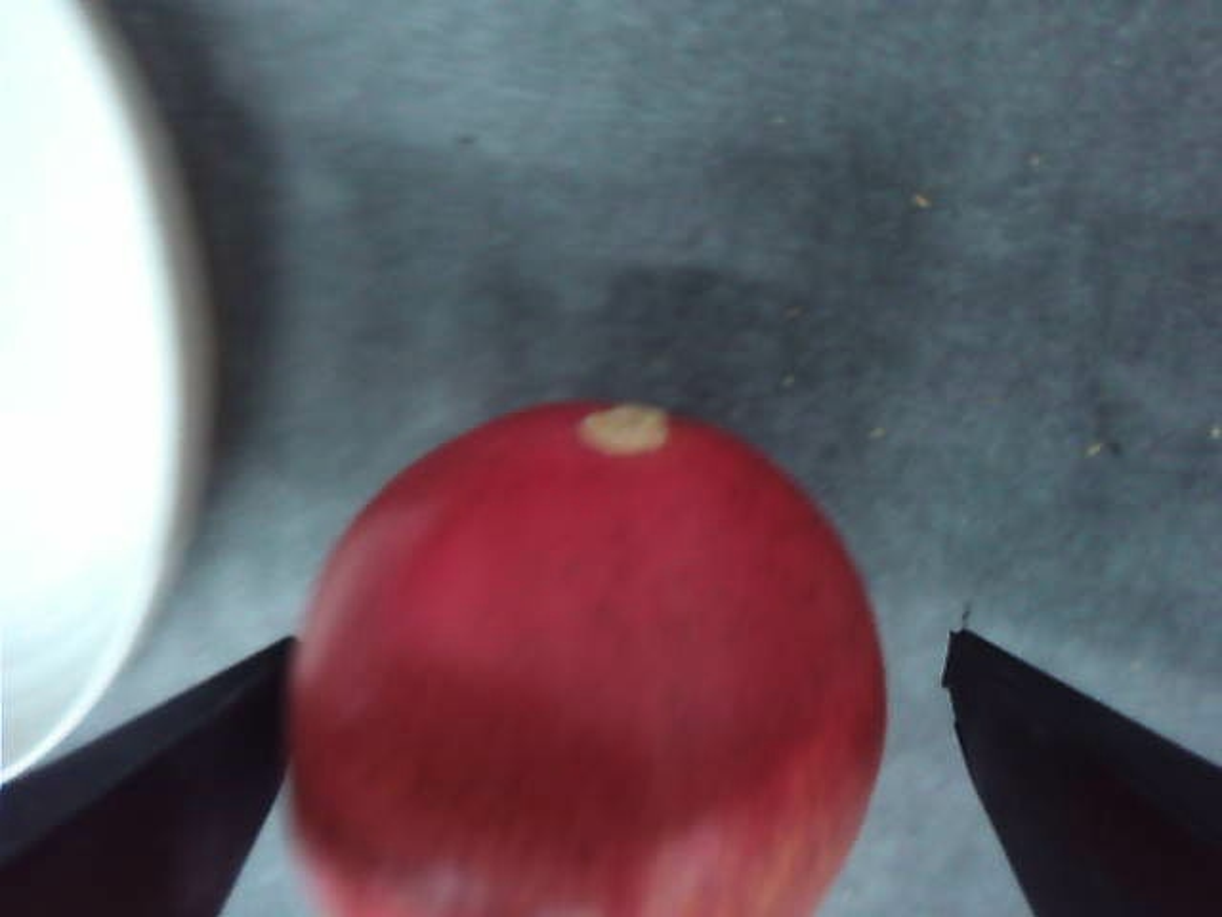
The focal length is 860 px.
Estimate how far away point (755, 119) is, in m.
0.134
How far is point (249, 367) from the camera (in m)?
0.167
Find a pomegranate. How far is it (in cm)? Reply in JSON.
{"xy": [583, 669], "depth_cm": 8.5}
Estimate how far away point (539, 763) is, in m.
0.082
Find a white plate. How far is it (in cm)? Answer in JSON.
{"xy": [77, 423], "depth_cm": 17.7}
